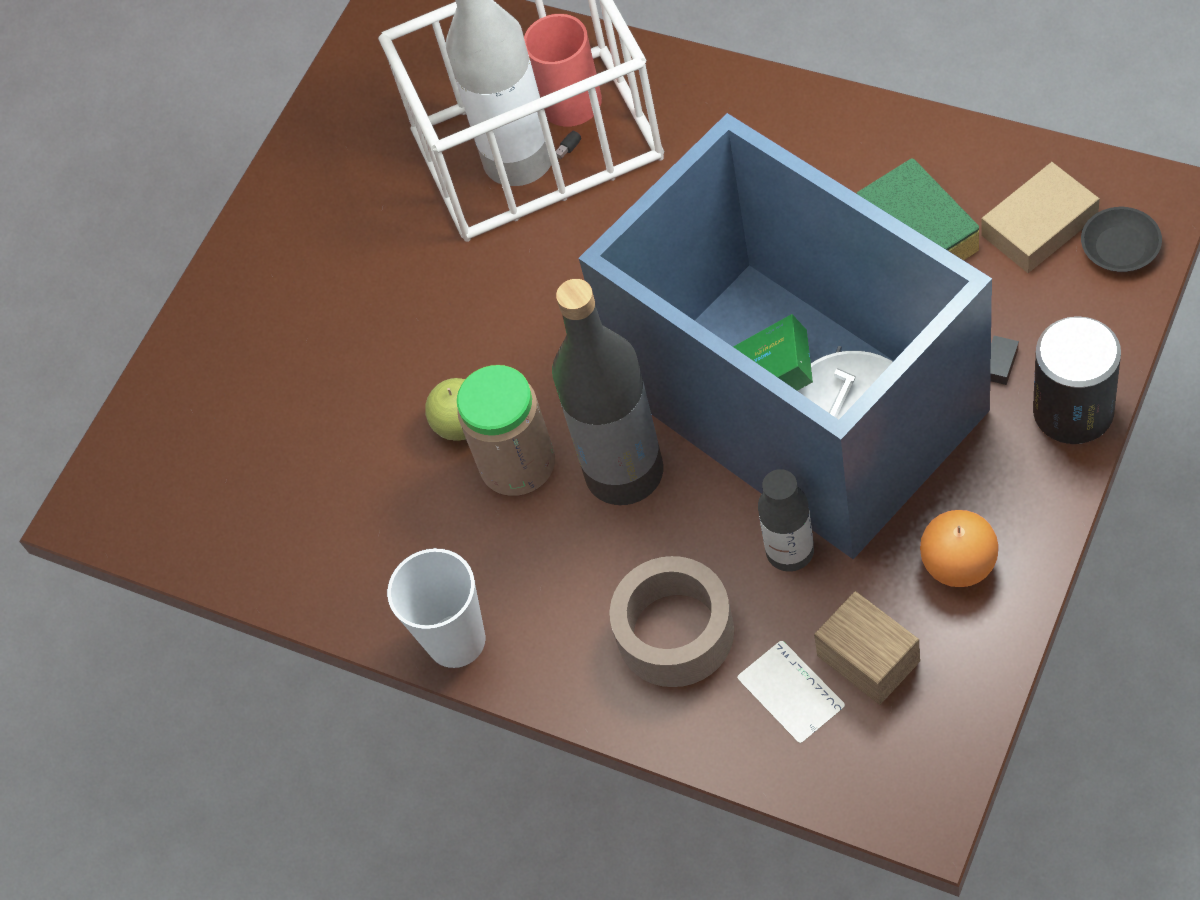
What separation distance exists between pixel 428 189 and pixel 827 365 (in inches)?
19.08

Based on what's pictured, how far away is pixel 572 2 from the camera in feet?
10.864

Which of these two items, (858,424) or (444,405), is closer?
(858,424)

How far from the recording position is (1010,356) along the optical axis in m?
2.038

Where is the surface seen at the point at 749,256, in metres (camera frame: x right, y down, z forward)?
(0.147, -0.190, 2.130)

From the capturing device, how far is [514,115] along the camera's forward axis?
208.8cm

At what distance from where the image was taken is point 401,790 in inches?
106.58

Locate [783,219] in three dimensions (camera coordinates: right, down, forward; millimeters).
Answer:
(171, -214, 2015)

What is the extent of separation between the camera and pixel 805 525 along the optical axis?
6.295 feet

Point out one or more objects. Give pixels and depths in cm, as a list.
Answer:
- plug (568, 144): 224.3 cm
- box (1039, 217): 209.1 cm

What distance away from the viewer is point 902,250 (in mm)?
1889

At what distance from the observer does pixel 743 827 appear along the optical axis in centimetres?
261.8

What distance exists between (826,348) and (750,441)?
0.190 meters

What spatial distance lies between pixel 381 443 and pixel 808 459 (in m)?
0.460

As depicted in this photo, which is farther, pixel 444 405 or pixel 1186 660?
pixel 1186 660

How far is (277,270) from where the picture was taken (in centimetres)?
223.3

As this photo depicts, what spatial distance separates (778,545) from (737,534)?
0.251ft

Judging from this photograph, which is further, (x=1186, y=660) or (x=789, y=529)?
(x=1186, y=660)
